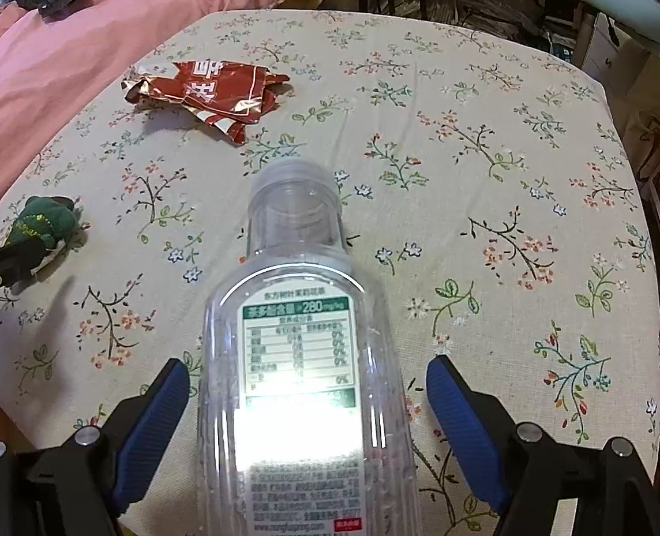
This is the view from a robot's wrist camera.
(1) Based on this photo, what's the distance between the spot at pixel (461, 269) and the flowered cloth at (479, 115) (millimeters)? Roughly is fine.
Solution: 143 mm
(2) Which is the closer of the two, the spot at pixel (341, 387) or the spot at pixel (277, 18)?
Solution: the spot at pixel (341, 387)
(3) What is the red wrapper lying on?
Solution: The red wrapper is lying on the cloth with the floral pattern.
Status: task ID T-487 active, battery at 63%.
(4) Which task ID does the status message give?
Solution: The task ID is T-487.
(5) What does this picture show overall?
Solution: A clear plastic bottle with a printed label sits between two gripper fingers above a floral tablecloth, with a crumpled red wrapper and a small green object nearby.
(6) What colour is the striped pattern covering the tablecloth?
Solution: The tablecloth isn't striped; it has a pattern of flowers and leafy sprigs.
